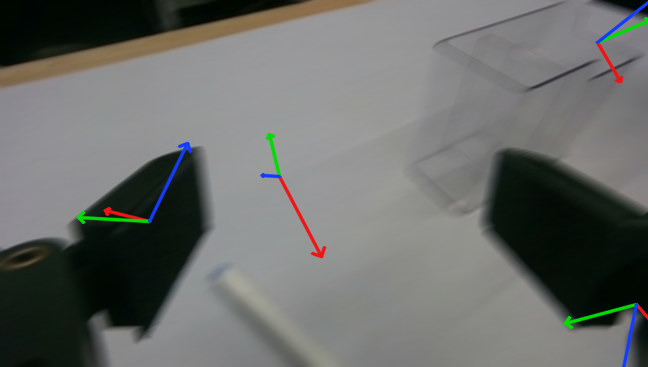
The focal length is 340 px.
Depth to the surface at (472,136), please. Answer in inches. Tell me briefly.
The surface at (472,136) sits about 8 in away.
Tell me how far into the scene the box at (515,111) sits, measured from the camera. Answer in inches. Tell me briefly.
It's roughly 7 in from the lens.
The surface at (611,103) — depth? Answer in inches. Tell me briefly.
The surface at (611,103) sits about 13 in away.
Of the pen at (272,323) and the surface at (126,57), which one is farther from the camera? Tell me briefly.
Looks like the surface at (126,57).
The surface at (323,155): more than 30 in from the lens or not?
no
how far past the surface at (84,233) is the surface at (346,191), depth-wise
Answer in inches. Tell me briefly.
The gap is 8 in.
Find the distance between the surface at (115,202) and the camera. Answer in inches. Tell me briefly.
It's roughly 3 in from the lens.
